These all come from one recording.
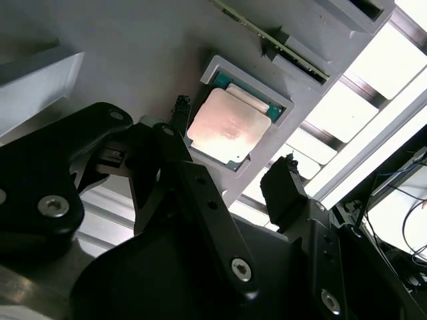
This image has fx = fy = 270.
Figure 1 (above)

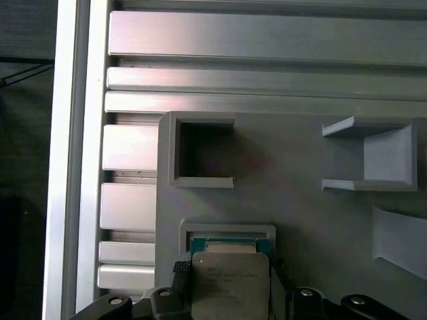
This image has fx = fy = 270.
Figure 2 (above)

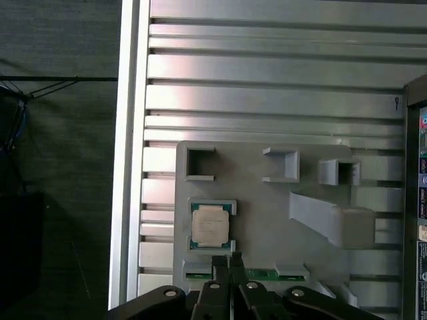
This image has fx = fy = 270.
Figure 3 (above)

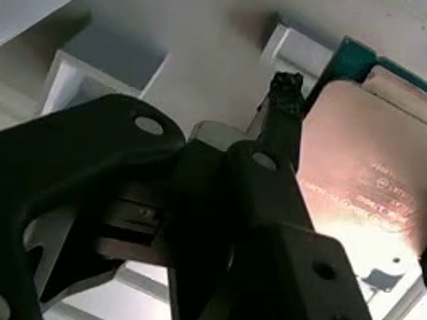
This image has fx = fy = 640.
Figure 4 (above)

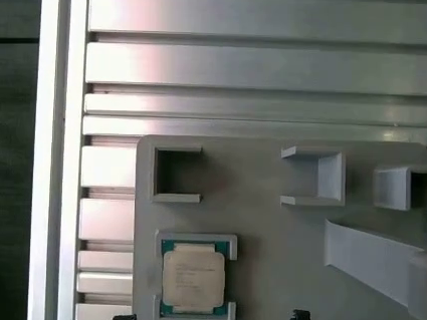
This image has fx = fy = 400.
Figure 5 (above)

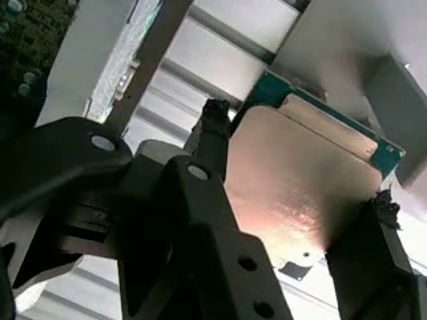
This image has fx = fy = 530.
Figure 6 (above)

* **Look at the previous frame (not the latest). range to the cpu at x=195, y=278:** 28 centimeters
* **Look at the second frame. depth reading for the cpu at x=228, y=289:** 14 centimeters
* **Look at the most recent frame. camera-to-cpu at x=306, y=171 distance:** 14 centimeters
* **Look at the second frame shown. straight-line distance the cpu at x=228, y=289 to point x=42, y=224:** 112 centimeters
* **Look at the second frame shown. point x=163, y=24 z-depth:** 19 centimeters
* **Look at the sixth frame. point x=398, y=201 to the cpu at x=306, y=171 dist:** 28 centimeters
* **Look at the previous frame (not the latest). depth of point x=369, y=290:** 30 centimeters
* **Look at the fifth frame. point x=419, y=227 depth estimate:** 30 centimeters
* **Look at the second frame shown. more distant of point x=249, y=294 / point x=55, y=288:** Point x=55, y=288
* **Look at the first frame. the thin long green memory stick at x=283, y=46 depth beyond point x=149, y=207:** 3 centimeters
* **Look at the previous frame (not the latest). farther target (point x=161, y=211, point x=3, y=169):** Point x=3, y=169
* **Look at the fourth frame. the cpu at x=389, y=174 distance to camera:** 14 centimeters
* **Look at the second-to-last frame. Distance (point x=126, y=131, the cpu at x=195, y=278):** 12 centimeters
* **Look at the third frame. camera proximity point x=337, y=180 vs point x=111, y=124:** Point x=337, y=180
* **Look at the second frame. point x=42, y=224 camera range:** 102 centimeters
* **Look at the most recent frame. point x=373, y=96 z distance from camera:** 34 centimeters
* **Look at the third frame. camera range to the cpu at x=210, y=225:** 31 centimeters
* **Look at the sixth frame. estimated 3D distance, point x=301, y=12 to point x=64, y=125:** 27 centimeters
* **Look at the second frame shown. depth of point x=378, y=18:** 19 centimeters
